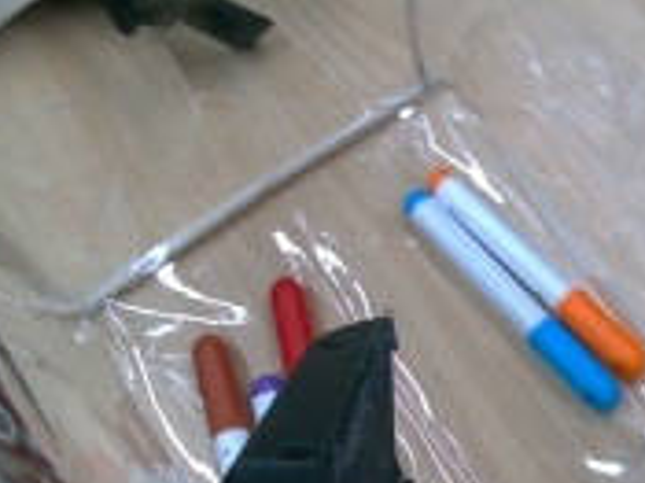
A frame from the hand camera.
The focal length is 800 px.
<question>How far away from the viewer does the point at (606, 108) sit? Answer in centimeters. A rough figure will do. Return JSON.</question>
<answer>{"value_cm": 39}</answer>
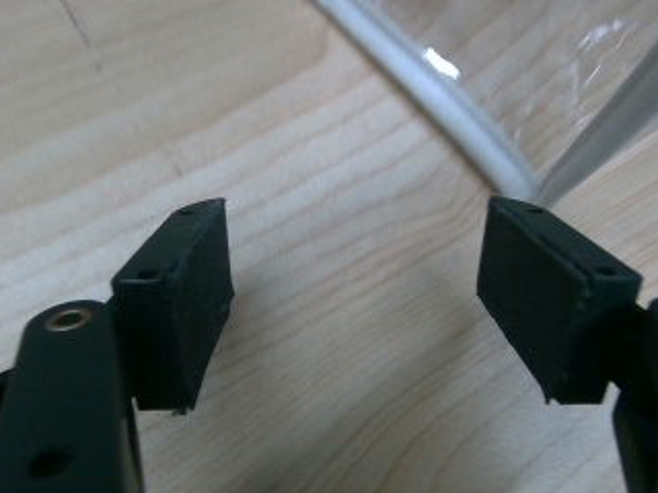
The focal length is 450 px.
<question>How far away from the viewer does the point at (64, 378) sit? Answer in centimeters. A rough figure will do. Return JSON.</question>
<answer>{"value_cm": 6}</answer>
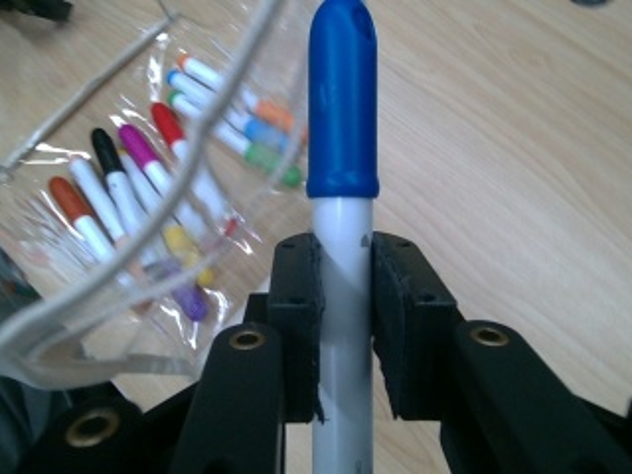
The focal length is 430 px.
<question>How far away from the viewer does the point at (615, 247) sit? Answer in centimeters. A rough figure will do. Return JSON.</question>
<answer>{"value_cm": 32}</answer>
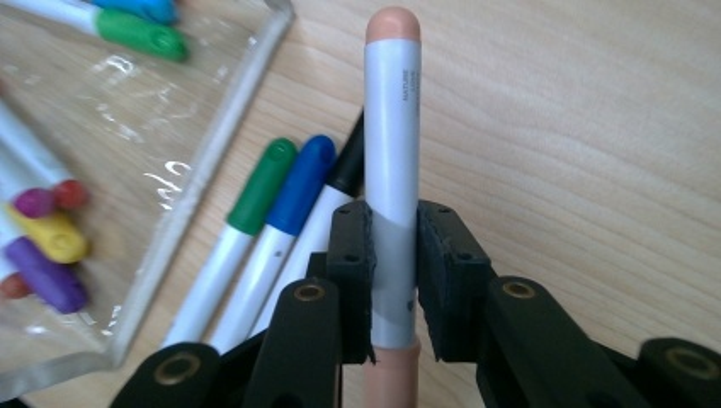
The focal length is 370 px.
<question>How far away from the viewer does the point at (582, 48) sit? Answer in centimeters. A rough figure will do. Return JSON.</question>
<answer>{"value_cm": 17}</answer>
